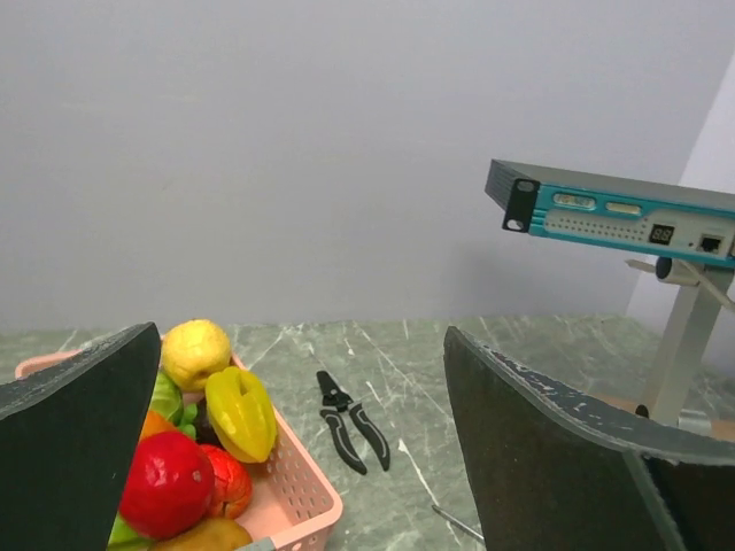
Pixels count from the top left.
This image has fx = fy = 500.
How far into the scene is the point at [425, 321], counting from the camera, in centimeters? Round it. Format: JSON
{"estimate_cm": 86}
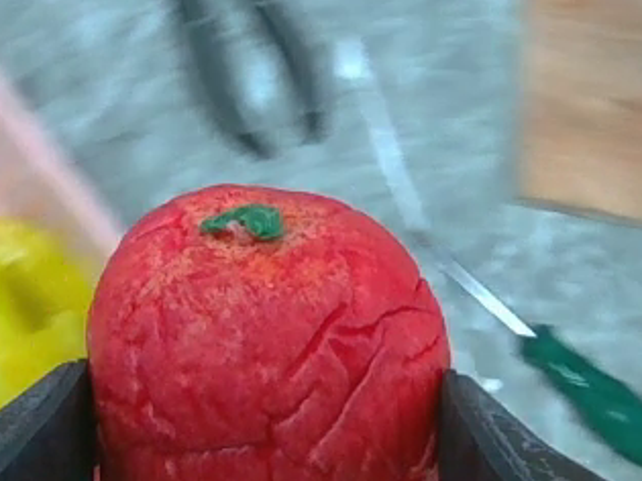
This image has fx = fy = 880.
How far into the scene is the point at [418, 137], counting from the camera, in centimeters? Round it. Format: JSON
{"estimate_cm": 42}
